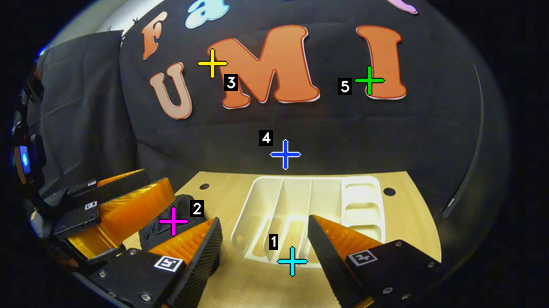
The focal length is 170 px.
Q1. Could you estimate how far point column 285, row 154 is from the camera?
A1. 69.5 cm, roughly.

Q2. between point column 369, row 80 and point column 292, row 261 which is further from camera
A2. Point column 369, row 80 lies farther out.

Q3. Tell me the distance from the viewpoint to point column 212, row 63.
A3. Its depth is about 50.7 cm.

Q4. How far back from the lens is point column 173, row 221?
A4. That's 44.0 cm.

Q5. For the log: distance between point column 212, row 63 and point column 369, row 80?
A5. They're about 54.4 cm apart.

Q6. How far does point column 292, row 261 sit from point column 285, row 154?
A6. 46.4 cm

